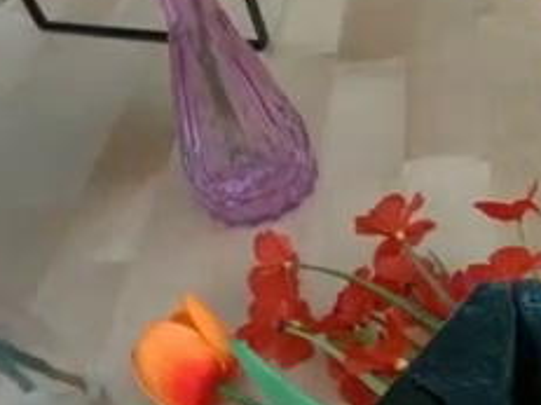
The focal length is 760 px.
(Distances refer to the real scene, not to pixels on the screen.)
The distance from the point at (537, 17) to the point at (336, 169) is 0.182m.
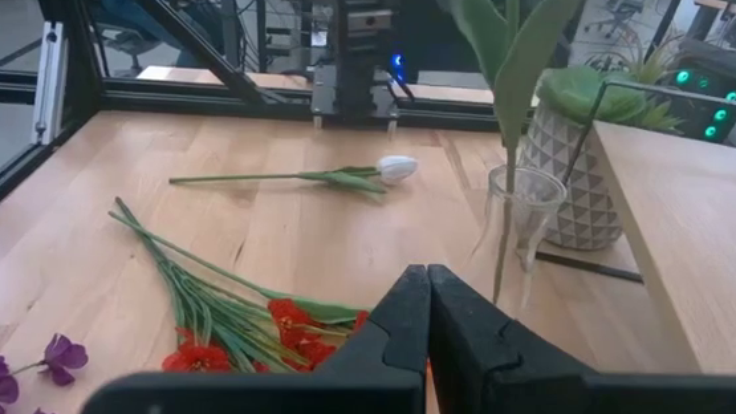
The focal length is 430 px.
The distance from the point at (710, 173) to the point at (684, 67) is 3.576m.
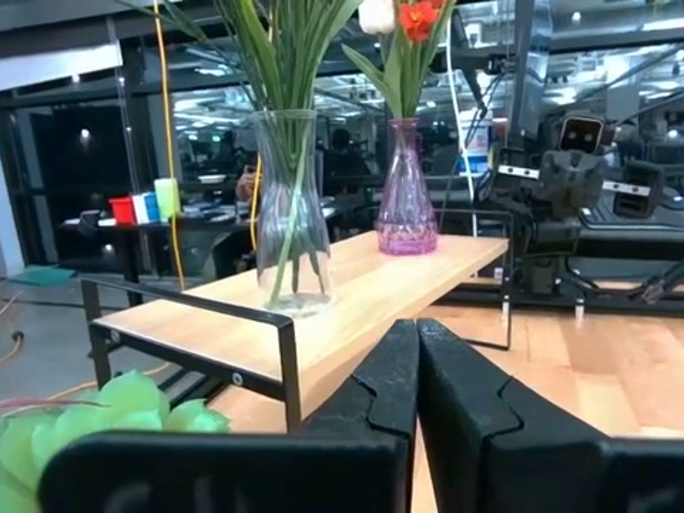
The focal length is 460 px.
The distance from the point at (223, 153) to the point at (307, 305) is 3.515m.
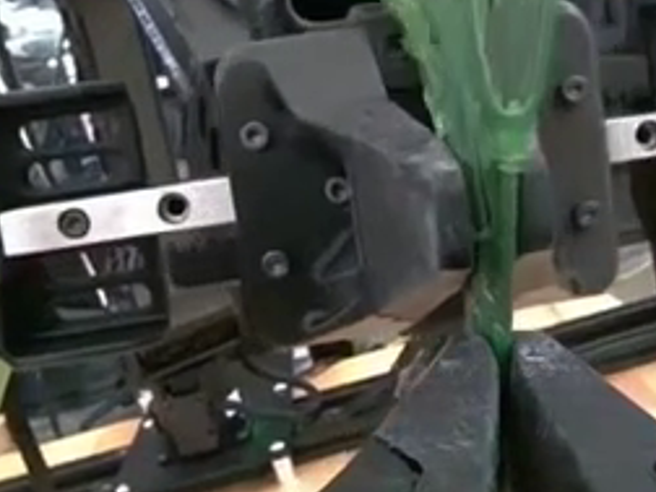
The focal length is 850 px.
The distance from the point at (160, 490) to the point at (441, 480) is 0.544m.
